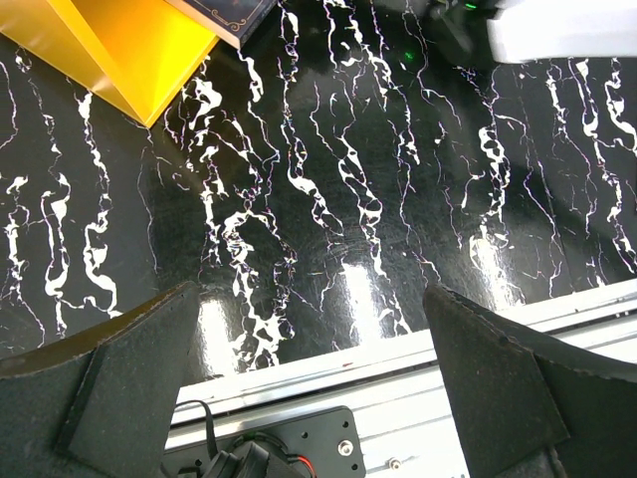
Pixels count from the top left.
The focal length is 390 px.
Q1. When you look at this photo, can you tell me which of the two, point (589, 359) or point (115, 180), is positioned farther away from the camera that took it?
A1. Point (115, 180)

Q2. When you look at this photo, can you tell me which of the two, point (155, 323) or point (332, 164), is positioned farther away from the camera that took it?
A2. Point (332, 164)

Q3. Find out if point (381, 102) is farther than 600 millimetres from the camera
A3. No

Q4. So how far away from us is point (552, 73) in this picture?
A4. Approx. 456 millimetres

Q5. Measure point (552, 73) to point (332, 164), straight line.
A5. Approx. 291 millimetres

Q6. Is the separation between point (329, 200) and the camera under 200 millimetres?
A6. No

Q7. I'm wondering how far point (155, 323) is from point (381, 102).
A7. Approx. 387 millimetres

